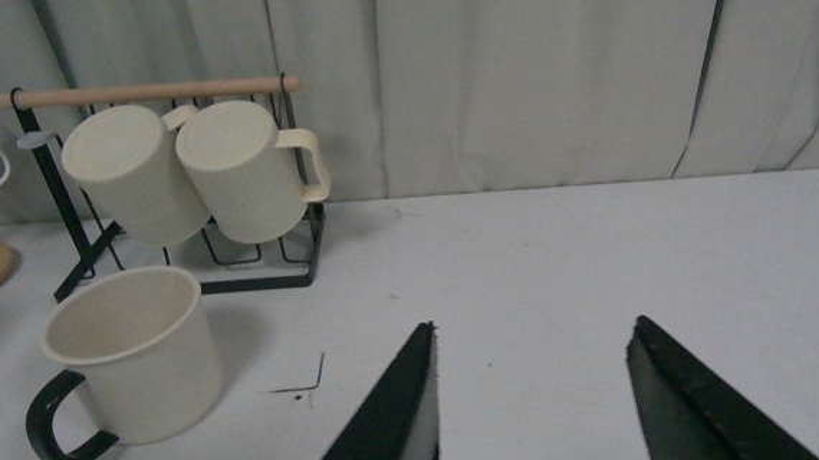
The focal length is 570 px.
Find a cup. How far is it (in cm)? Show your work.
Location: (130, 335)
Endpoints: (89, 287), (141, 443)
Span in the image = sqrt((141 - 89)^2 + (443 - 287)^2) = 164 px
True span ≈ 11.0 cm
Distance from the camera = focal length * true span / span in the image = 570 * 11.0 / 164 = 38.2 cm
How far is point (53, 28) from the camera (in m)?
0.510
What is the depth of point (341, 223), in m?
0.614
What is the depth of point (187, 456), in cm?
37.3
